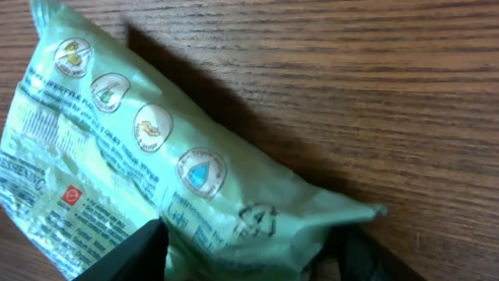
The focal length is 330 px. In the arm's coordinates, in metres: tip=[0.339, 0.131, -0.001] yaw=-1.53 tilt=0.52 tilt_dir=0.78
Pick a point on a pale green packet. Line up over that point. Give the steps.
Pale green packet: at (118, 157)
Where the gripper would land: (252, 236)
Error right in the picture ≈ -0.036 m
Error up in the picture ≈ 0.022 m
Picture right, in the arm's axes = (cos(yaw), sin(yaw)) = (cos(-1.53), sin(-1.53)) = (0.041, -0.999)
Picture up, in the arm's axes = (-sin(yaw), cos(yaw)) = (0.999, 0.041)
Move = error right × picture right + error up × picture up = -0.036 × (0.041, -0.999) + 0.022 × (0.999, 0.041) = (0.021, 0.037) m
New position = tip + move = (0.339, 0.131) + (0.021, 0.037) = (0.360, 0.168) m
Distance to move = √(0.021² + 0.037²) = 0.043 m
Already lined up (within 0.02 m)? 0.043 ≥ 0.02, so no
